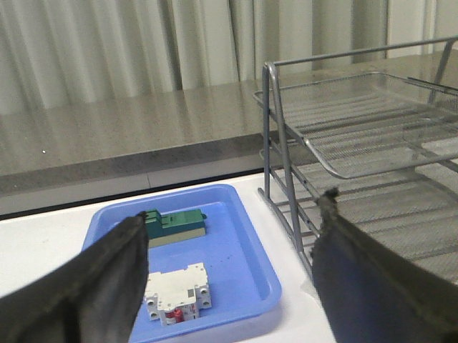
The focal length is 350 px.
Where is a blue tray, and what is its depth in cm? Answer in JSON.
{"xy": [246, 246], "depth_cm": 51.6}
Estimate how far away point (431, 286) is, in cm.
7.0
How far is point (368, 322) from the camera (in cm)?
8.3
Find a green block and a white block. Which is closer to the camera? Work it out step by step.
Green block: at (176, 225), depth ≈ 56.0 cm
White block: at (179, 293), depth ≈ 41.4 cm
Comparison: 41.4 < 56.0
Answer: white block
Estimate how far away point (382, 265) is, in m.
0.078
